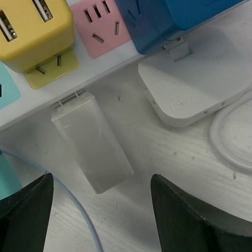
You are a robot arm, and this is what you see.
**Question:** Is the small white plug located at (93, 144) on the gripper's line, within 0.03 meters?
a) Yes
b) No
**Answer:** a

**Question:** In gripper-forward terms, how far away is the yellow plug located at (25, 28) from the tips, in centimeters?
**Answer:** 2.5 centimeters

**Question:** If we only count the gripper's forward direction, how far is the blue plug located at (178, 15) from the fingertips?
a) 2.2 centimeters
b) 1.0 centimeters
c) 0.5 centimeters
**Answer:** a

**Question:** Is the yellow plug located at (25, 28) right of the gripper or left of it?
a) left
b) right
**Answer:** a

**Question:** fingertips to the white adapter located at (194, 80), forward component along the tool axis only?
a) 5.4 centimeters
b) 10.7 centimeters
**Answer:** a

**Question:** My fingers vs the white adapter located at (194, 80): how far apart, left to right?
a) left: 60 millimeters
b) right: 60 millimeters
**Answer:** b

